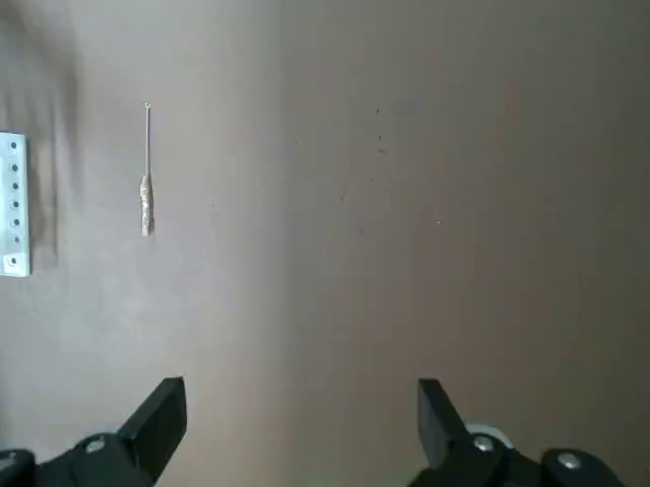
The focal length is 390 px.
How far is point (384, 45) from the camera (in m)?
0.542
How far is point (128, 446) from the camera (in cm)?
10.3
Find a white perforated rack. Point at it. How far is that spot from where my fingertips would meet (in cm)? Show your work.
Where the fingertips would meet: at (304, 382), depth ≈ 15.6 cm
White perforated rack: at (14, 212), depth ≈ 59.4 cm
Ahead = object depth - fingertip depth = 59.4 - 15.6 = 43.8 cm
Right of the fingertips ≈ -46.6 cm
Down from the fingertips ≈ -10.4 cm
Straight-line distance = √(ahead² + right² + down²) = √(43.8² + (-46.6)² + (-10.4)²) = 64.8 cm
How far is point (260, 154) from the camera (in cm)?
57.4
